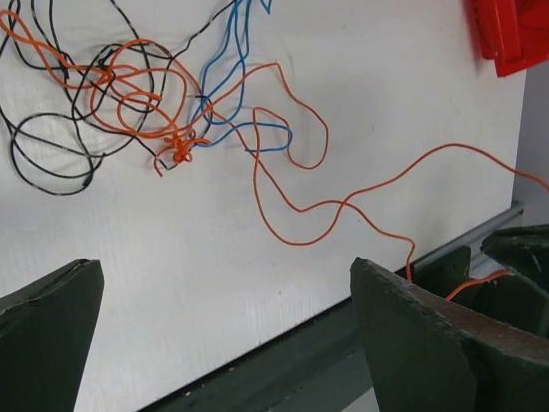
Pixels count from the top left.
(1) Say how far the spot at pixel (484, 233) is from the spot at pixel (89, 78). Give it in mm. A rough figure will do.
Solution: 623 mm.
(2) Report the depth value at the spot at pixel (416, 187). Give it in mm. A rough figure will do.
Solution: 513 mm.
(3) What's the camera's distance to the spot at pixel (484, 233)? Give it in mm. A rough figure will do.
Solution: 680 mm.
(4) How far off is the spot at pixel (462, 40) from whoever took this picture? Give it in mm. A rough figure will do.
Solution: 523 mm.
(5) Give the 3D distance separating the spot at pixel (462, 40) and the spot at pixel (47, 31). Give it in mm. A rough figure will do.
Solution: 466 mm.
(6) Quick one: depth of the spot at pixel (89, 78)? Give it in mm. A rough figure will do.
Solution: 238 mm.
